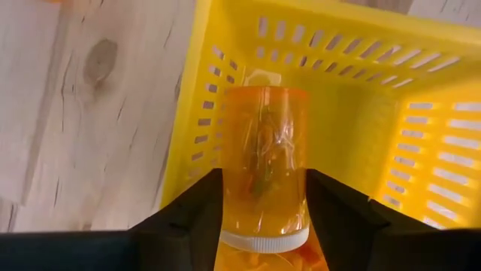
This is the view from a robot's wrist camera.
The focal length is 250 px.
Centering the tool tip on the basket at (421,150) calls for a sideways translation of 3.1 inches right.
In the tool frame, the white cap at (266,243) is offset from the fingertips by 0.1 inches left, 0.6 inches down and 0.9 inches back.
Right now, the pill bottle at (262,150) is 0.8 inches from the gripper tips.
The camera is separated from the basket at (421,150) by 4.8 inches.
